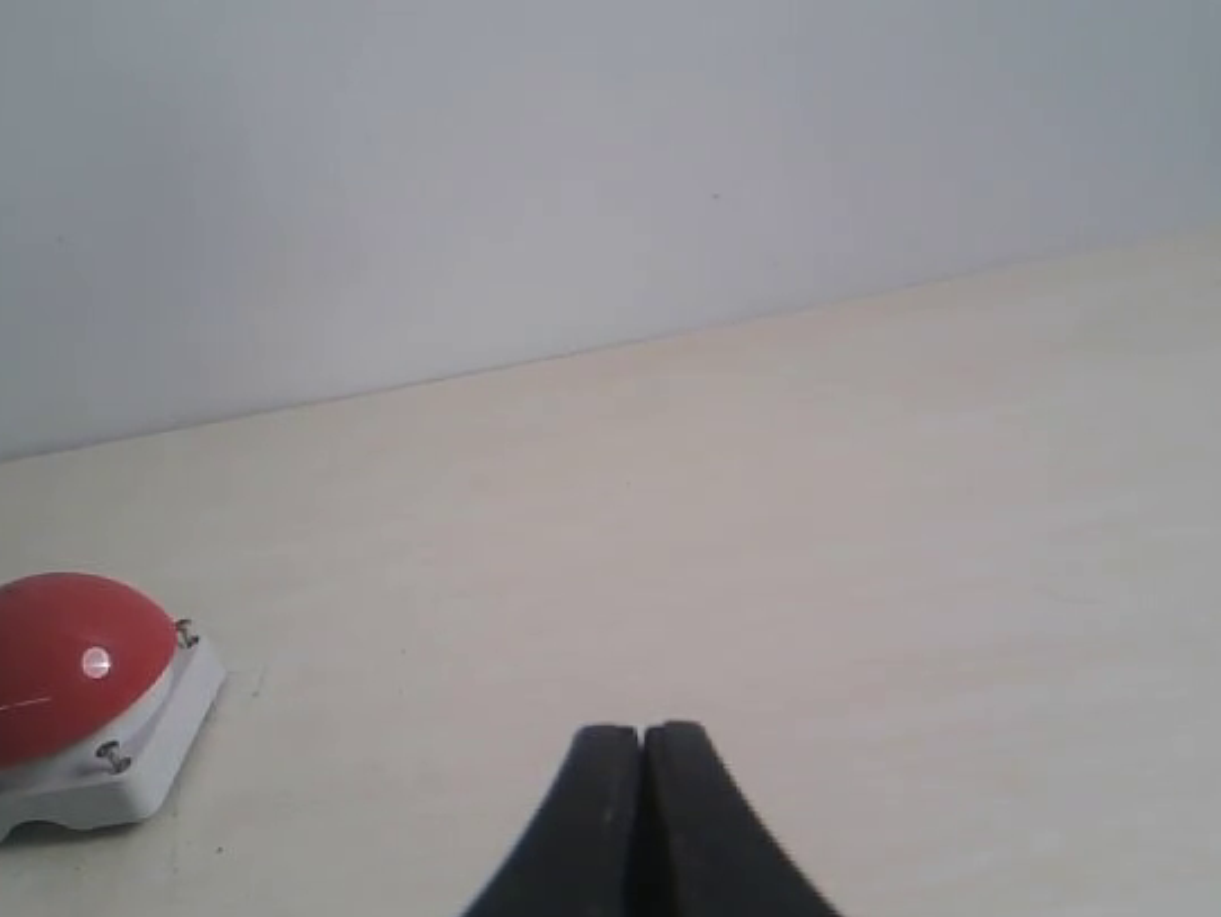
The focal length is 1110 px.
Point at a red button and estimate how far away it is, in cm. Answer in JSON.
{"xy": [39, 668], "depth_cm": 37.7}
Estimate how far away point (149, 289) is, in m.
0.658
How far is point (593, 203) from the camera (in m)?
0.642
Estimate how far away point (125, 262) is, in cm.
64.8
